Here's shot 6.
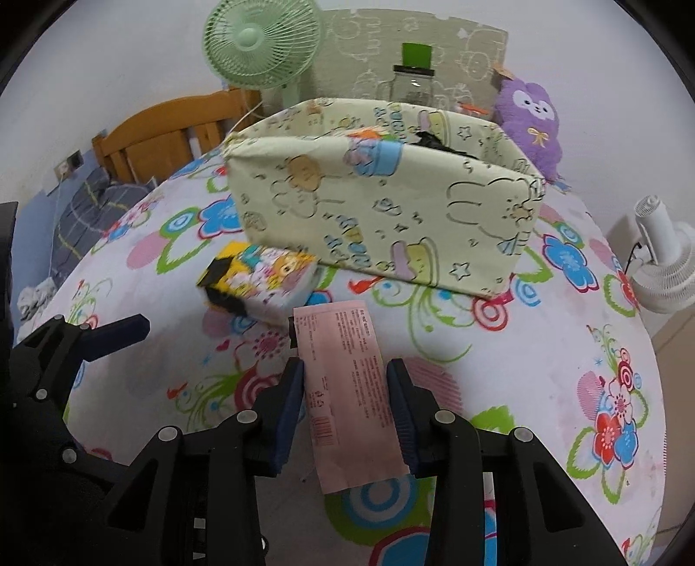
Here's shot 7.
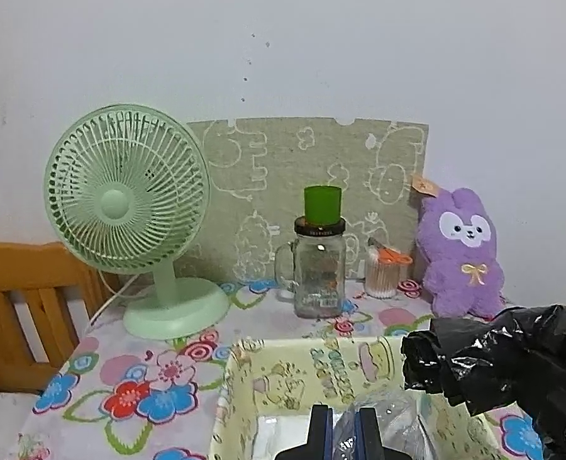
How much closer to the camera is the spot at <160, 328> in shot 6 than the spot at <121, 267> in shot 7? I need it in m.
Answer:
0.305 m
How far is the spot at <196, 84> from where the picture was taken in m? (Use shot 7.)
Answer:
0.598 m
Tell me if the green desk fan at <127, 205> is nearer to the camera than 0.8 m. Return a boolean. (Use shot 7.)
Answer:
true
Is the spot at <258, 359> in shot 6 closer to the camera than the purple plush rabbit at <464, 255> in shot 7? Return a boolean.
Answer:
true
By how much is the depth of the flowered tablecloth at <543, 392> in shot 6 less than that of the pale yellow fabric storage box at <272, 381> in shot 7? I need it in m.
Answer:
0.207 m
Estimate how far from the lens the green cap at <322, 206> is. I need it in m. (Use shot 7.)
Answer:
0.517 m
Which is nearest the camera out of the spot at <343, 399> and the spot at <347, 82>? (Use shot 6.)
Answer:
the spot at <343, 399>
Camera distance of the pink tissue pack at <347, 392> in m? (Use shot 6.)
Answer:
0.112 m
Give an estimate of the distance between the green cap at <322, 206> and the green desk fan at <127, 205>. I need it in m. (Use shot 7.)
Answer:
0.248 m
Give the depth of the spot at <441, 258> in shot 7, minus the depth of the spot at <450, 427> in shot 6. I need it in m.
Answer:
0.484 m
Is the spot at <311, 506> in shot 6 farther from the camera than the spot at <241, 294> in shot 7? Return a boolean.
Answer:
false
